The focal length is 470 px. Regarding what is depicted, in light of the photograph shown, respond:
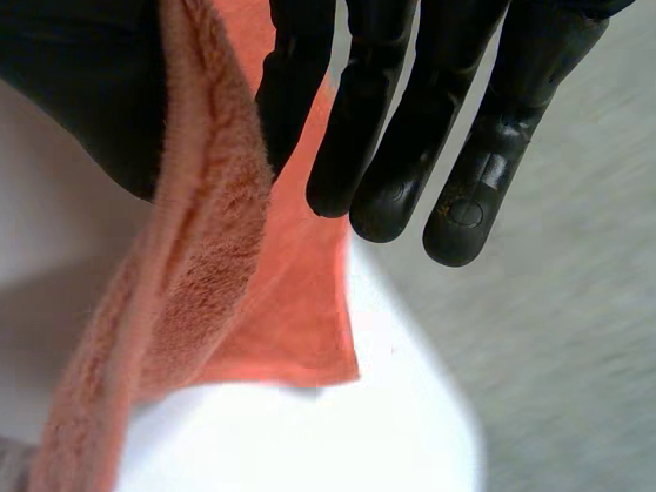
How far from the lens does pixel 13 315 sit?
0.216 metres

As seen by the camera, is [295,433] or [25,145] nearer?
[25,145]

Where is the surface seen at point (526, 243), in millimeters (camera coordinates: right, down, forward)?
(262, -3, 620)

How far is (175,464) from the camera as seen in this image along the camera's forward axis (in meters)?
0.245

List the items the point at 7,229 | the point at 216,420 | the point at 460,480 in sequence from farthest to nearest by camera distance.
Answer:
the point at 460,480, the point at 216,420, the point at 7,229

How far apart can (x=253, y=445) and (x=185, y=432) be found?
0.179 feet

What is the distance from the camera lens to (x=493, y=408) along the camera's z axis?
68.8 centimetres

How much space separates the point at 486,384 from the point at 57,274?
0.608 metres

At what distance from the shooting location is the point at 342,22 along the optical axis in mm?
628

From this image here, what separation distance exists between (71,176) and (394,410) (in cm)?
37.4

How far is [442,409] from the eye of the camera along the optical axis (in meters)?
0.599

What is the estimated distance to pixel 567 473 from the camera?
675mm

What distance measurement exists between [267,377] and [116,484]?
143 millimetres

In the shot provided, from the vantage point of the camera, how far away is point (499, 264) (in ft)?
2.091

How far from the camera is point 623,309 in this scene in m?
0.601

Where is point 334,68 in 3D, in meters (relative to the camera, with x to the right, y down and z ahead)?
(0.009, -0.245, 0.642)

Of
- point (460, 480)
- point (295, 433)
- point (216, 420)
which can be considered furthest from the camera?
point (460, 480)

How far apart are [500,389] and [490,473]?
147 millimetres

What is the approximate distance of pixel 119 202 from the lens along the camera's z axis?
12.21 inches

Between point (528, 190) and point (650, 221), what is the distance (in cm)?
14.3

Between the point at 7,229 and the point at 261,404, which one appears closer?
the point at 7,229

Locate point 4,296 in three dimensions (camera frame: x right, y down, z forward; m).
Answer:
(-0.157, 0.025, 0.217)

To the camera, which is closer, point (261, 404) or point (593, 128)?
point (261, 404)
